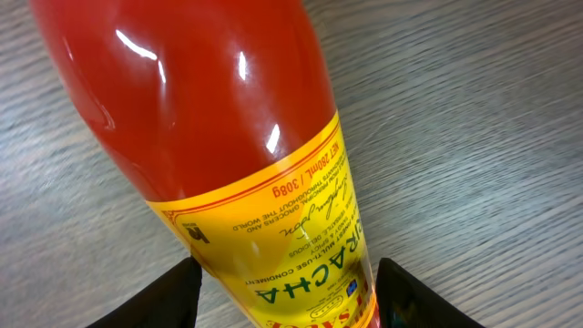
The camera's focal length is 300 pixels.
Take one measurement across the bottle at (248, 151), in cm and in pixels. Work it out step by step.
Real size ~ 6.0 cm
Edge pixels: (132, 182), (340, 128)
Size in pixels = sqrt((340 - 132)**2 + (182 - 128)**2) = 215 px
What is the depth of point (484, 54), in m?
0.132
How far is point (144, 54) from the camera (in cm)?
6.9
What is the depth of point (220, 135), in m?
0.071
